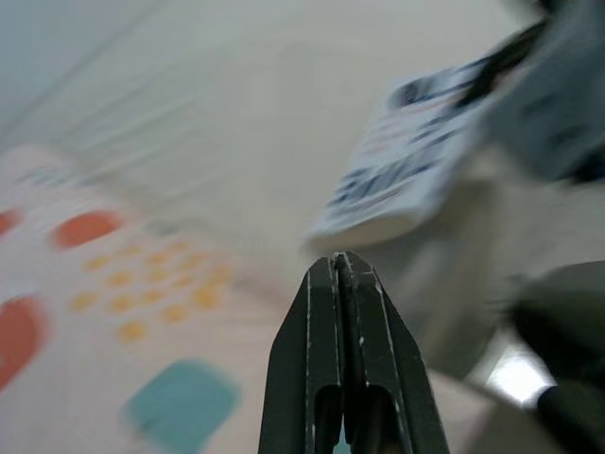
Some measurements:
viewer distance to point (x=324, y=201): 37.1 centimetres
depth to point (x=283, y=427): 6.1 centimetres
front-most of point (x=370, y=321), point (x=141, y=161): point (x=370, y=321)
